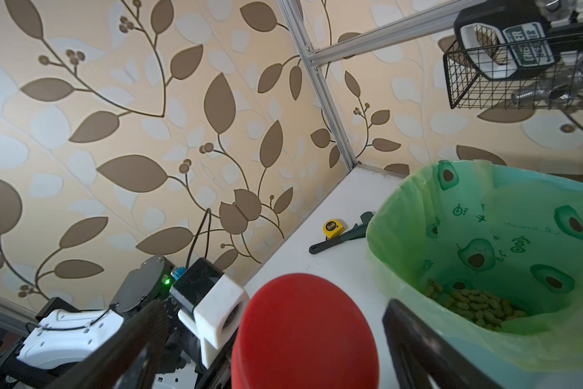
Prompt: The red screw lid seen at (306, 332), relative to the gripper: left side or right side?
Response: right

